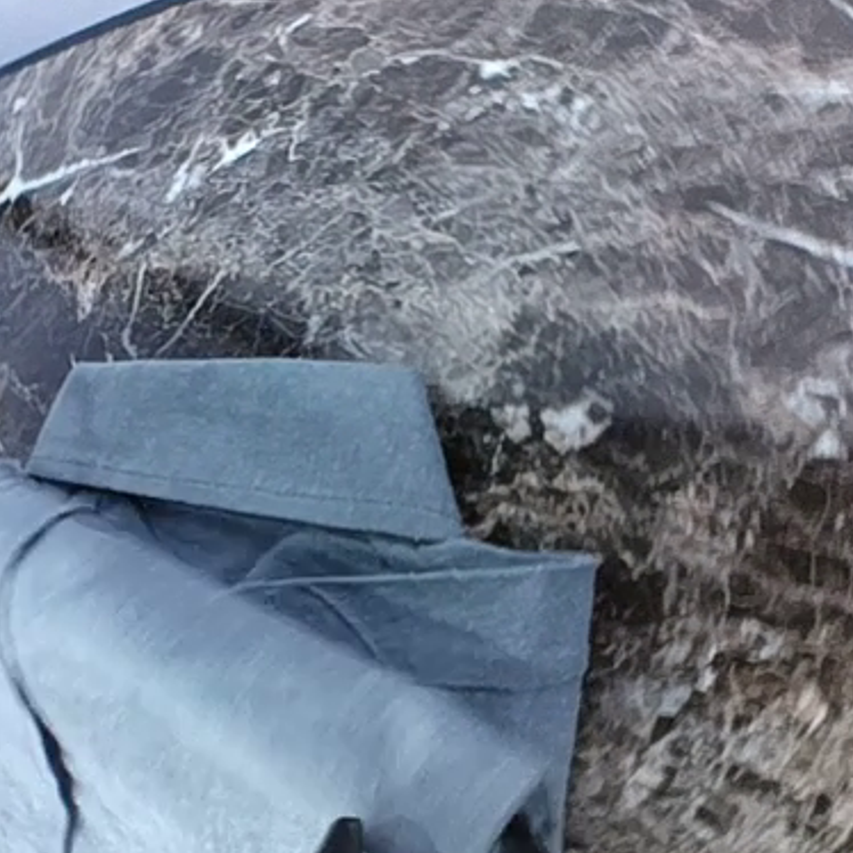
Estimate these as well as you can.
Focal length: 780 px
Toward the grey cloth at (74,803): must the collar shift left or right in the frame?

Left.

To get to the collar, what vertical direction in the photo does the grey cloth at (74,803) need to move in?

Up.

